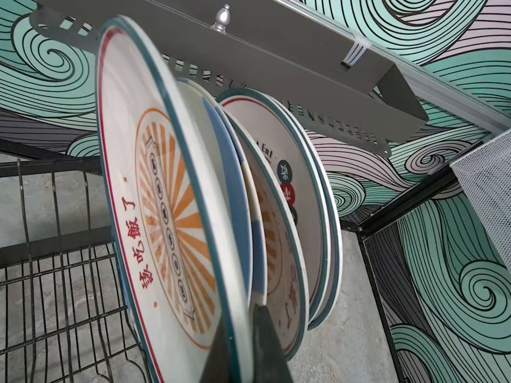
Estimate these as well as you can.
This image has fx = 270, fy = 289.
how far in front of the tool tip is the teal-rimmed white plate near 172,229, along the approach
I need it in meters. The forward offset of the teal-rimmed white plate near 172,229 from the gripper's fingertips along the gripper's pointing direction is 0.059 meters.
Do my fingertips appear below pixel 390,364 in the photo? No.
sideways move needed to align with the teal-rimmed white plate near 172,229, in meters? The lateral shift required before the jaws line up with the teal-rimmed white plate near 172,229 is 0.039 meters left.
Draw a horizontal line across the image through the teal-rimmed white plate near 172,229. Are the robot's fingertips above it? No.
